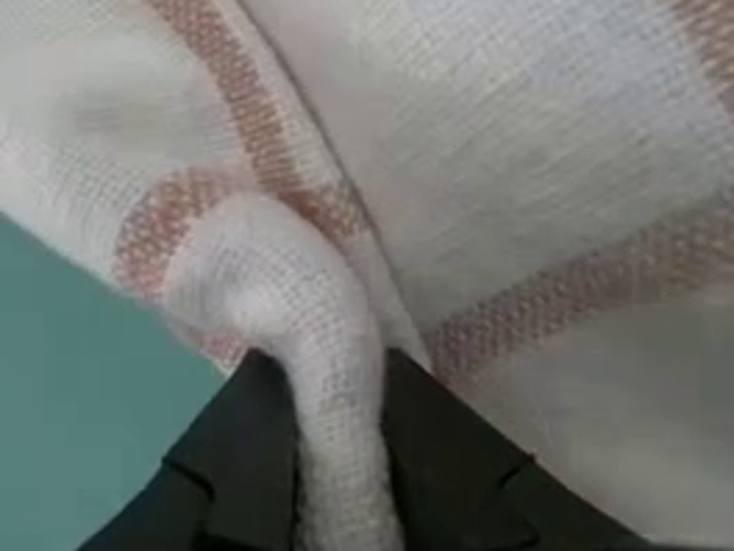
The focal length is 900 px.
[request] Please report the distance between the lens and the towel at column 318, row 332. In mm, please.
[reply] 91 millimeters
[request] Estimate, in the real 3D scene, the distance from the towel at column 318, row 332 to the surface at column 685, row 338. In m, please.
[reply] 0.049 meters
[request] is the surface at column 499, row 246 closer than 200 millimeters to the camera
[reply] yes
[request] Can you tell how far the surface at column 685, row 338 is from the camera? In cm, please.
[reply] 11.6 centimeters
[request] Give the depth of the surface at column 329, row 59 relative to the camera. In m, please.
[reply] 0.123 meters
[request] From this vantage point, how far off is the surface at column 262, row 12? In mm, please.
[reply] 127 millimeters
